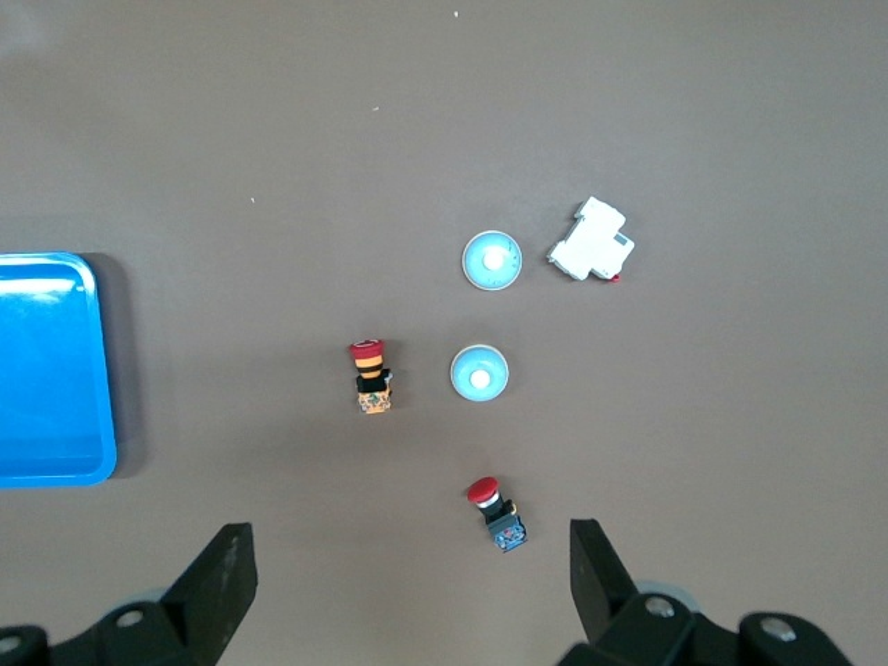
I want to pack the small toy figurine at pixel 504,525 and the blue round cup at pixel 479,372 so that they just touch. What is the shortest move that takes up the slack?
9.4cm
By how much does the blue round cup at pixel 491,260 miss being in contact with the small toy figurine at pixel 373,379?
11.4cm
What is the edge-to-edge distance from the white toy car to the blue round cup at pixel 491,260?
2.9cm
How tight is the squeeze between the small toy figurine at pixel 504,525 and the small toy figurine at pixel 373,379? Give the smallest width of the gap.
13.0cm
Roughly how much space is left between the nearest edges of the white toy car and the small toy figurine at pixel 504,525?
23.8cm
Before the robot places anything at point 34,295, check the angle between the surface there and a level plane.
2°
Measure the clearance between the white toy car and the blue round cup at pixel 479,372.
10.7cm
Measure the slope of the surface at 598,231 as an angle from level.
1°
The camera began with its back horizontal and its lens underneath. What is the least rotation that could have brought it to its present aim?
7°
